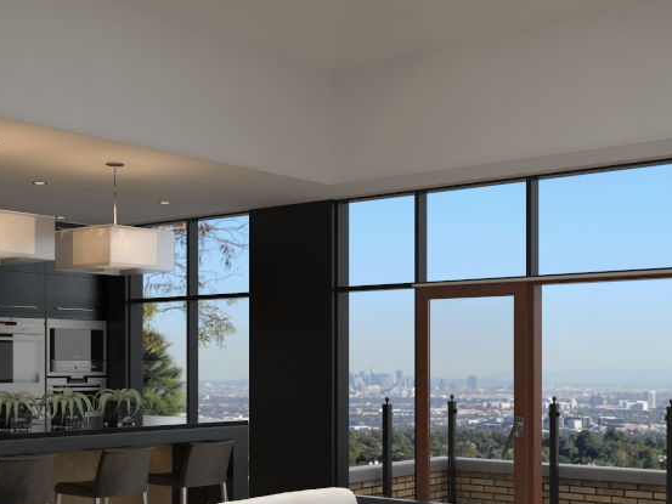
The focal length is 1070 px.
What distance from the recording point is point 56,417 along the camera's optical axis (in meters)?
6.17

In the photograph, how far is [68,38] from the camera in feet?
20.0

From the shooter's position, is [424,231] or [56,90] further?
[424,231]

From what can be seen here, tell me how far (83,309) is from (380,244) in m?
3.15

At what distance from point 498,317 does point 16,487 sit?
3.57m

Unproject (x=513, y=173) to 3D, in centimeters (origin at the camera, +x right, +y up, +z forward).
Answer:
(120, 53, 741)

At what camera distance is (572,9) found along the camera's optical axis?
22.0 feet

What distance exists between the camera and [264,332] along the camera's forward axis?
348 inches

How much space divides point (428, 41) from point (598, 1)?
3.95ft

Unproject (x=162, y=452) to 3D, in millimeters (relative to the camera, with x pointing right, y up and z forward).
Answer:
(-1176, -1353, 7133)

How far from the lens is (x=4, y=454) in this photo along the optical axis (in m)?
5.50

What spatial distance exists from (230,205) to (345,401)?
6.14ft

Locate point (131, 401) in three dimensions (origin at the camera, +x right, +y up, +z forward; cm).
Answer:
(-126, -92, 652)

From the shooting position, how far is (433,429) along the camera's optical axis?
7.77 meters

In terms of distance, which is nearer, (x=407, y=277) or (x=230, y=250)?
(x=407, y=277)

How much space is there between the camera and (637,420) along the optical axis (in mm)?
8795

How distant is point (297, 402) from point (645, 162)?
3.29m

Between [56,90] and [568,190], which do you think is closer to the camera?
[56,90]

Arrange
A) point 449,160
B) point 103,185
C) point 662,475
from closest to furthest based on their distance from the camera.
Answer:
point 449,160 < point 103,185 < point 662,475

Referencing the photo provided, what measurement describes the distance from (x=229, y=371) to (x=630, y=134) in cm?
416

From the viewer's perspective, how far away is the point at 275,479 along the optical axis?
8640 mm

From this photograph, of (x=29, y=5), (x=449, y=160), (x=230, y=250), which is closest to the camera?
(x=29, y=5)

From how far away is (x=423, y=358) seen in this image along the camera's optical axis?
786cm
